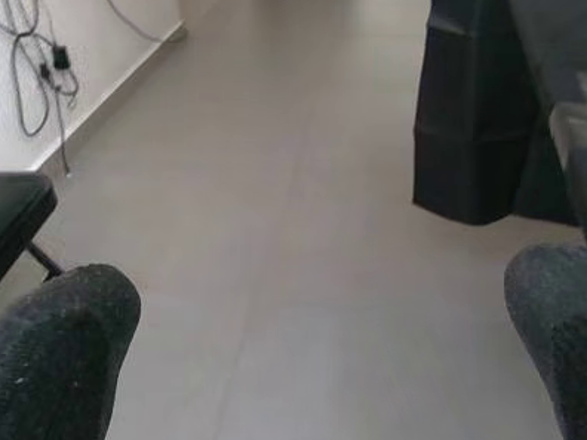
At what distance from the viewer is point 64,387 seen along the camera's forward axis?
2.87 inches

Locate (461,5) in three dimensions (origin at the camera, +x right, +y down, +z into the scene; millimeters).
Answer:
(232, -297, 822)

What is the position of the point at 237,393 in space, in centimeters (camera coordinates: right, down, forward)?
(-9.6, 29.9, 103.3)

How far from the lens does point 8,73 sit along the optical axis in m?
1.416

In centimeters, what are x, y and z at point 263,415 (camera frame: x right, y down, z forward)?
(-5.1, 32.4, 99.5)

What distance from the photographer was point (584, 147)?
326 millimetres

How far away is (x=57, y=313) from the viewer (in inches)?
3.07

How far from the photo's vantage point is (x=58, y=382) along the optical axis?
7.2cm

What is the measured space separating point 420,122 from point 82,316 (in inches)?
36.30

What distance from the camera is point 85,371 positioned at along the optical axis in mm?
77

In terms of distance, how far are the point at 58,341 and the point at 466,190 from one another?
0.951 m

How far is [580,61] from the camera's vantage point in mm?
420

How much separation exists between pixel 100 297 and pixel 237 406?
97.7 cm

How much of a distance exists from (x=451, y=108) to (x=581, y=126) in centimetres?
57.2

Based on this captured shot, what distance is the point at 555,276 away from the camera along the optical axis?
0.090m

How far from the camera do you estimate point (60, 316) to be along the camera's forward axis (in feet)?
0.255
